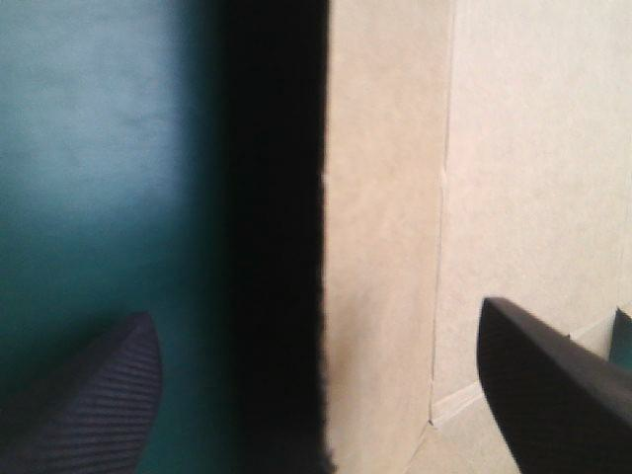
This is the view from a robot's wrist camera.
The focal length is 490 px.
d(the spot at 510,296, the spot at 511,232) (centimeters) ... 3.4
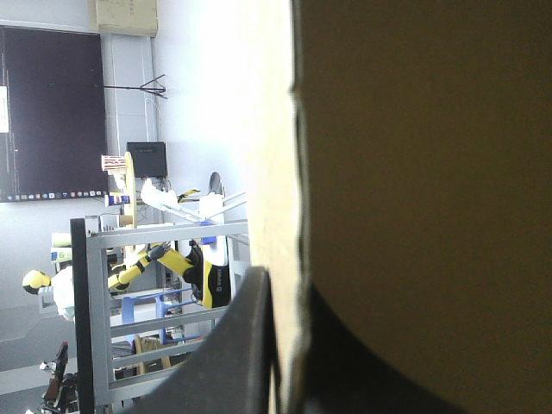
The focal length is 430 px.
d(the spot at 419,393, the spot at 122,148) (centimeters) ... 465.4
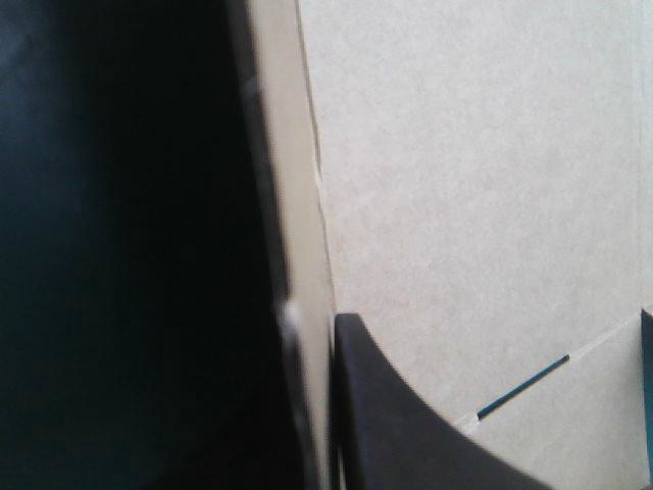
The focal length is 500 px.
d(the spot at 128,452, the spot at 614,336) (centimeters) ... 23.0
